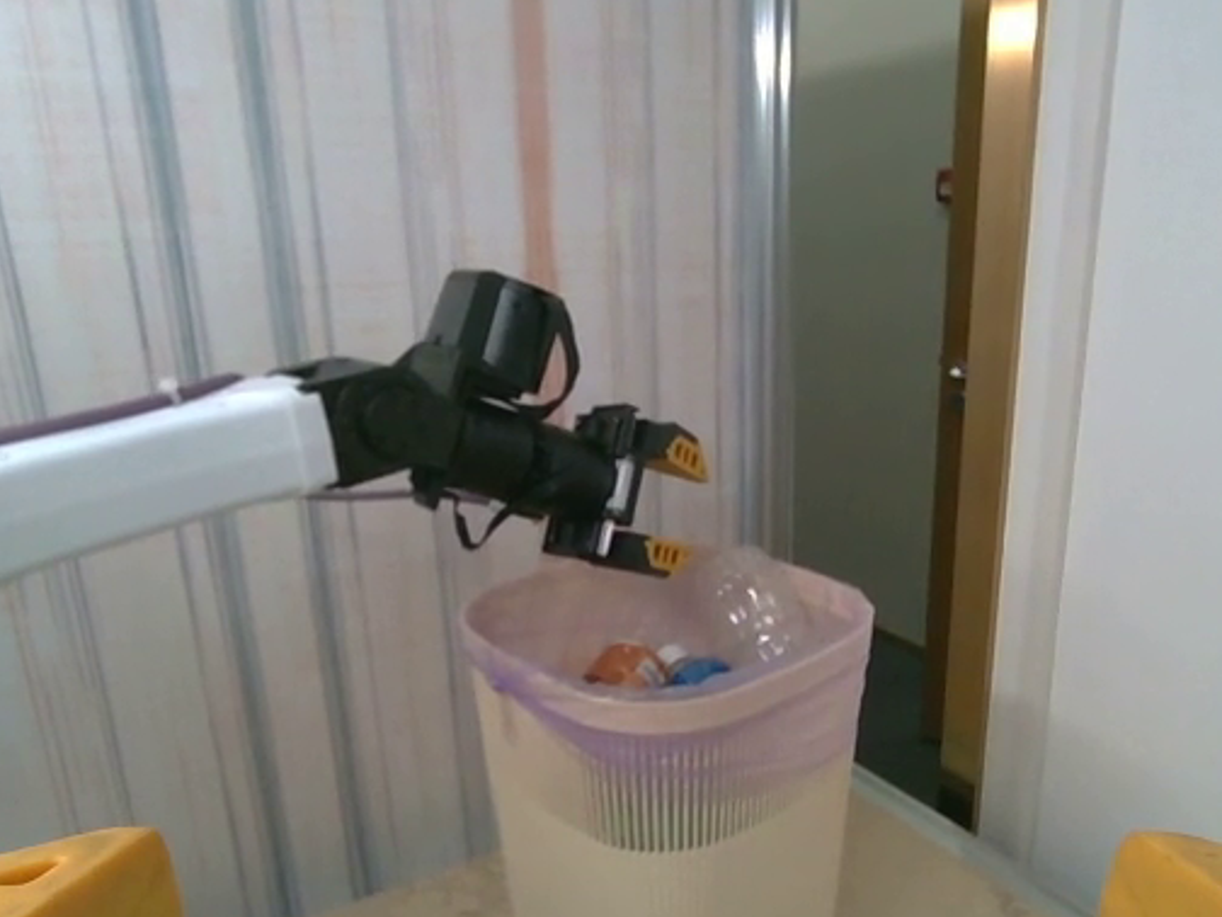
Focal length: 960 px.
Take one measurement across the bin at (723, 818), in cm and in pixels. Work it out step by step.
Physical size ~ 23.9 cm
Endpoints: (499, 831), (848, 811)
Size in pixels = sqrt((848 - 499)**2 + (831 - 811)**2) = 350 px
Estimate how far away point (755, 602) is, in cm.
74.3
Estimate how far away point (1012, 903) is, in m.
0.797
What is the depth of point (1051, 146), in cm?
75.7
